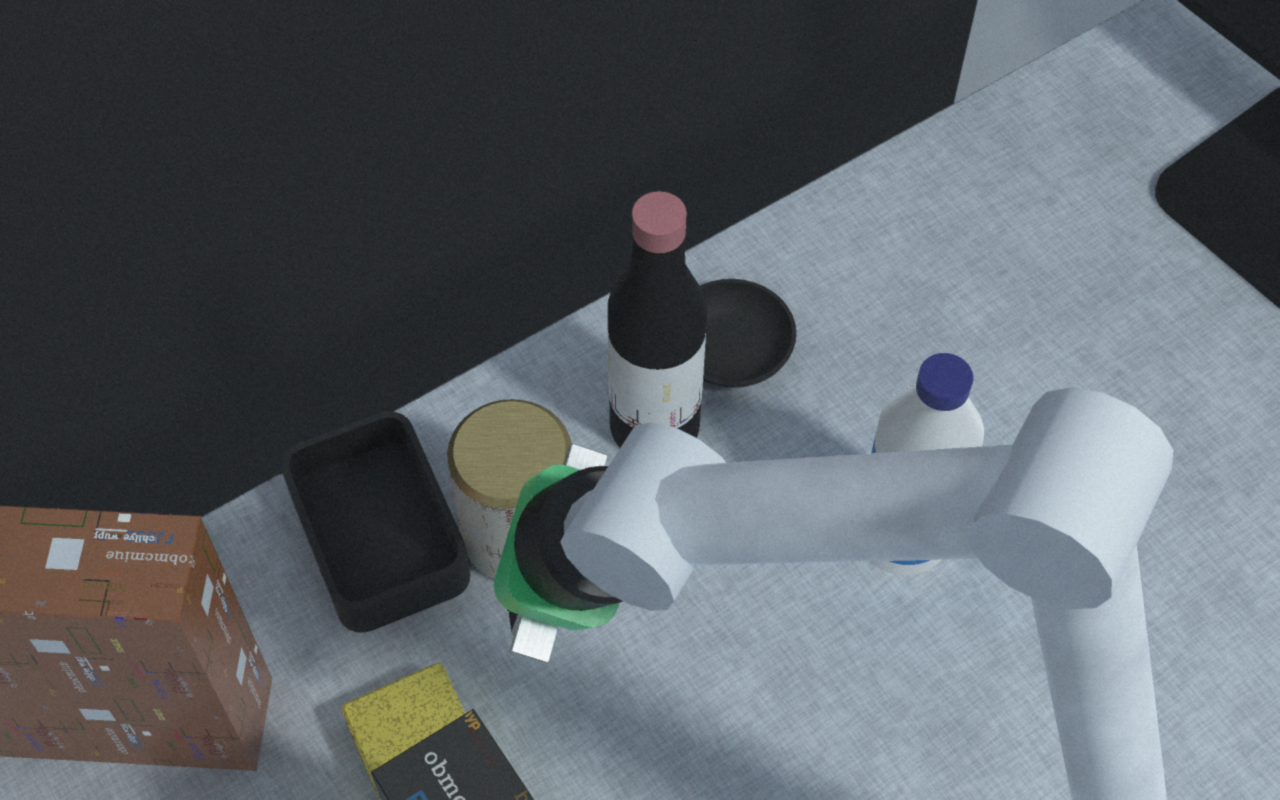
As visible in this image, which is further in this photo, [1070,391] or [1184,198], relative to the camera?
[1184,198]

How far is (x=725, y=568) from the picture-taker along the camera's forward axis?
1.15 meters

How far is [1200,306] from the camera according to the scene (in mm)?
1251

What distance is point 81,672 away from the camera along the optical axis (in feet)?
3.14

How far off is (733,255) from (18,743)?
0.57 m

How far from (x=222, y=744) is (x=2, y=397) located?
597 mm

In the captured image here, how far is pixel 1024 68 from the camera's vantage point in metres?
1.36

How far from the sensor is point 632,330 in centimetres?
106.4

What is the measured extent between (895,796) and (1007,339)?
337mm

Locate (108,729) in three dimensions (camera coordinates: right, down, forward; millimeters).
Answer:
(-302, 187, 1029)

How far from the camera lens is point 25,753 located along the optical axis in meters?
1.07

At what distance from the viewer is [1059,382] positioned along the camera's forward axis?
1219 mm

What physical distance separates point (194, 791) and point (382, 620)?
149mm

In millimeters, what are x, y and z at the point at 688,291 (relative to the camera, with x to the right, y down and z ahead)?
(28, -63, 1054)

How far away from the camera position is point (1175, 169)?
1300 mm

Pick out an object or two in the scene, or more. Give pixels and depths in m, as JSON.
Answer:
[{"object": "bowl", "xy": [745, 333], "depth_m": 1.234}, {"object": "tray", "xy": [376, 521], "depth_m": 1.159}]

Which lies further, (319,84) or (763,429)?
(319,84)

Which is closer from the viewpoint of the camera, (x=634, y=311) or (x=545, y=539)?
(x=545, y=539)
